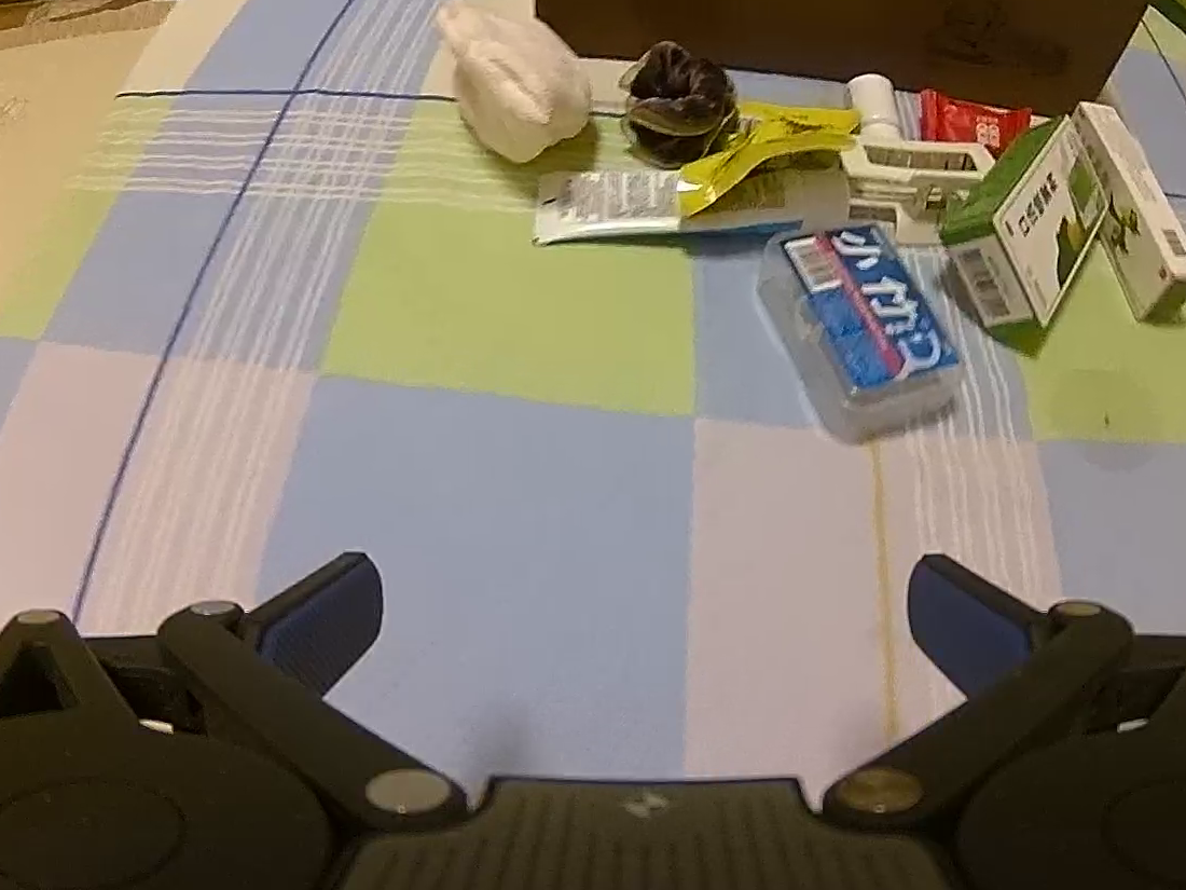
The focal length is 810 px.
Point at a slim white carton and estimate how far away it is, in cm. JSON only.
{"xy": [1136, 206], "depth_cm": 34.8}
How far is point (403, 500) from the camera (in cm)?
27.3
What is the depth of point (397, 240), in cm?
34.0
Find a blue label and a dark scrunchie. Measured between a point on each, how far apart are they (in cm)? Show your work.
Blue label: pixel (868, 323), depth ~ 29.6 cm
Dark scrunchie: pixel (678, 97), depth ~ 37.6 cm
Gap across the image ~ 13.3 cm
Depth gap = 37.6 - 29.6 = 8.0 cm
Distance = sqrt(gap across the image**2 + depth gap**2) = sqrt(13.3**2 + 8.0**2) = 15.5 cm
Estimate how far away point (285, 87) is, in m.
0.391
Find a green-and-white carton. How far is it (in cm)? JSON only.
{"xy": [1029, 232], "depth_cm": 31.5}
